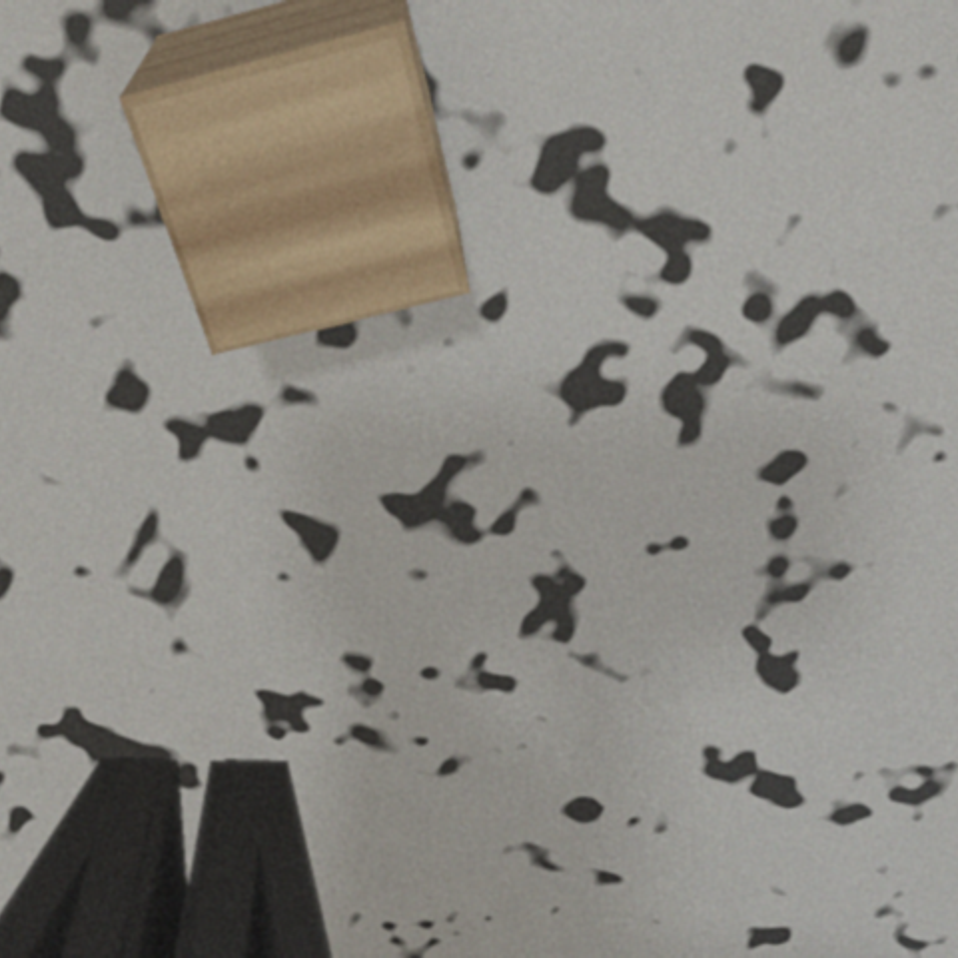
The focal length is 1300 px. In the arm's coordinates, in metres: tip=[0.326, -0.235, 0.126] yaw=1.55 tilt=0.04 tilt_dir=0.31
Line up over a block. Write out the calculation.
Block: at (298, 168)
Going straight down, the gripper lands at: (288, 266)
Error right in the image ≈ 0.003 m
Error up in the image ≈ 0.022 m
Image right, in the arm's axes = (cos(yaw), sin(yaw)) = (cos(1.55), sin(1.55)) = (0.021, 1.000)
Image up, in the arm's axes = (-sin(yaw), cos(yaw)) = (-1.000, 0.021)
Move = error right × image right + error up × image up = 0.003 × (0.021, 1.000) + 0.022 × (-1.000, 0.021) = (-0.022, 0.003) m
Goal = tip + move = (0.326, -0.235) + (-0.022, 0.003) = (0.304, -0.232) m
Distance to move = √((-0.022)² + 0.003²) = 0.022 m
Lined up already (within 0.02 m)? 0.022 ≥ 0.02, so no
